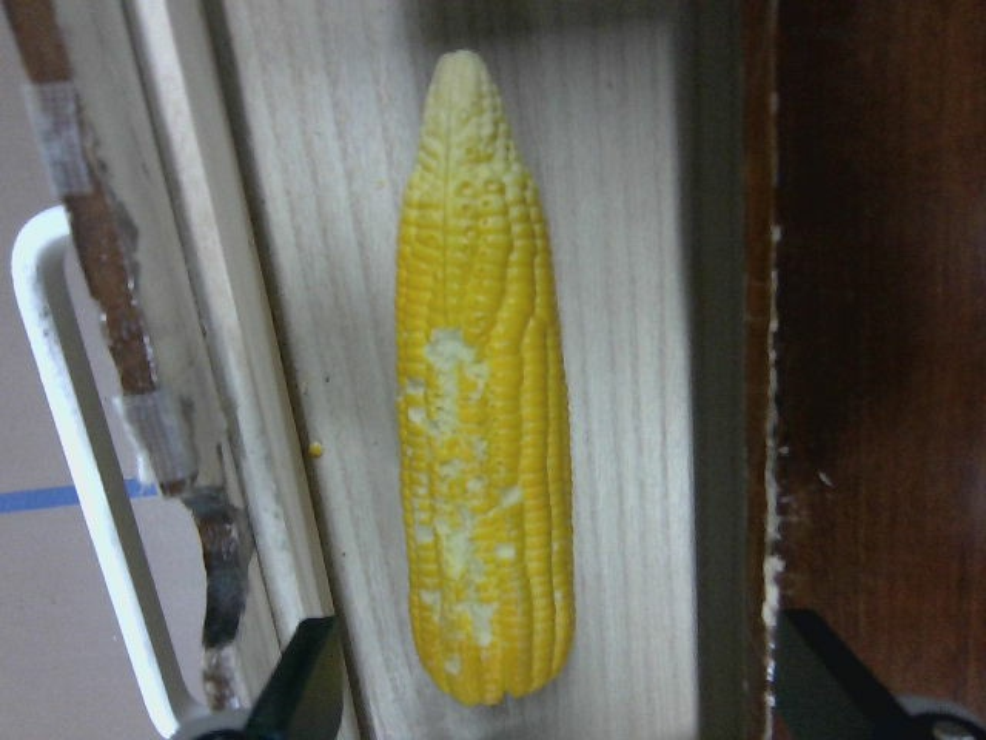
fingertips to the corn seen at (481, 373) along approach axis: 3 centimeters
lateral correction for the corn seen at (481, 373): Left
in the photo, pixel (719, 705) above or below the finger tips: Below
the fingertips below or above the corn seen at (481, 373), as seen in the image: Below
